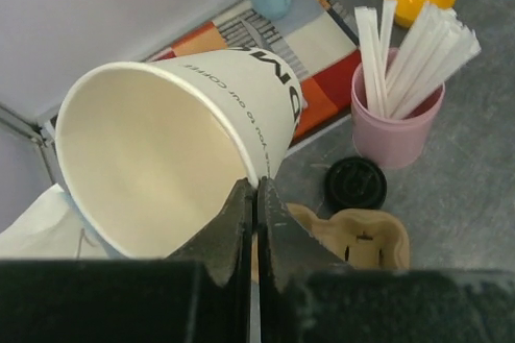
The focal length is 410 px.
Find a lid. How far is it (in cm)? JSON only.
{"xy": [356, 182], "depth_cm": 58.2}
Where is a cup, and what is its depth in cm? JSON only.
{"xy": [182, 146], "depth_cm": 20.4}
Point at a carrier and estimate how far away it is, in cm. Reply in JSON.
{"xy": [369, 240], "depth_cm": 55.2}
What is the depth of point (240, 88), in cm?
16.1
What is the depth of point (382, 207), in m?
0.587
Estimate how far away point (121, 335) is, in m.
0.031
